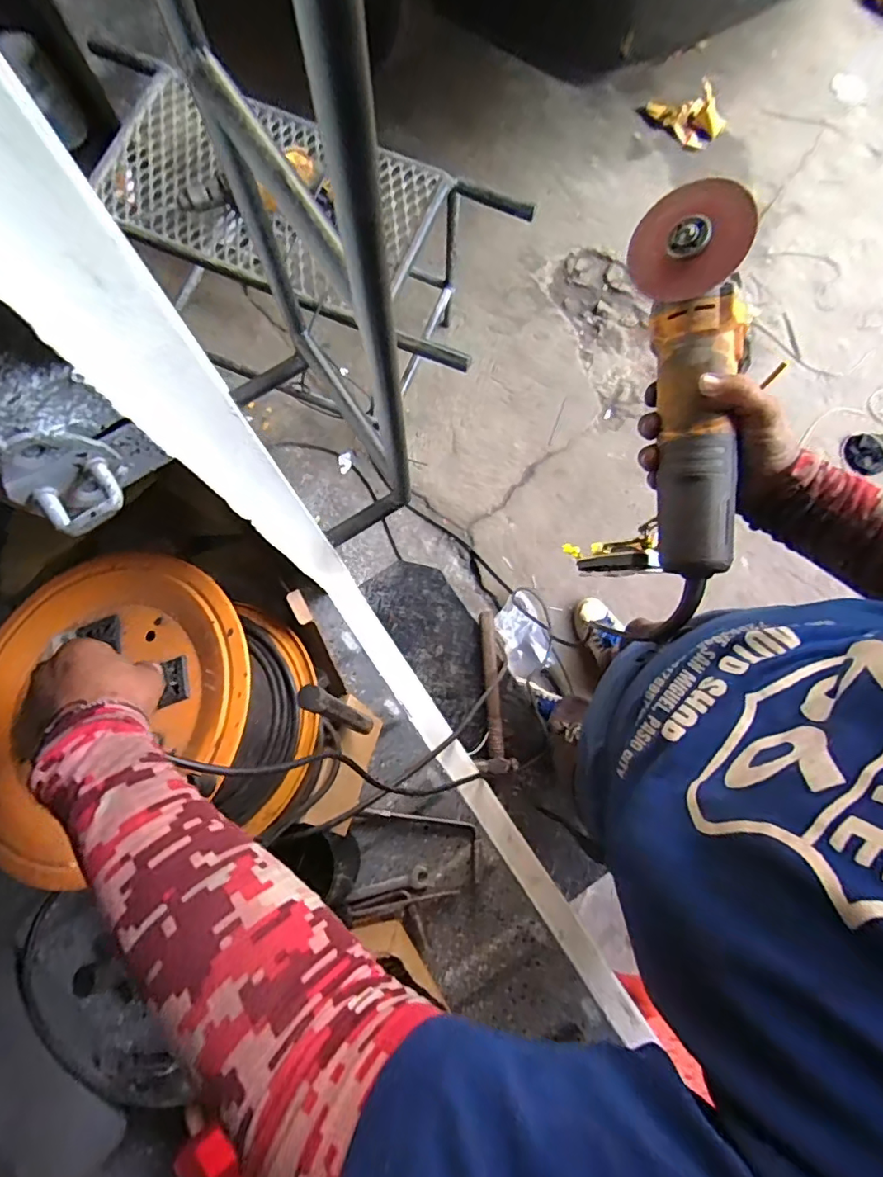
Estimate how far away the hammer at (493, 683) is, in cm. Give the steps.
Edges: (492, 613), (491, 776)
True size parallel to the image plane ≈ 30.3 cm
Size in pixels = √((492 − 491)² + (776 − 613)²) = 163 px
Focal length ≈ 530 px
Distance from the camera = focal length × true size ÷ size in pixels = 530 × 30.3 ÷ 163 = 98.5 cm
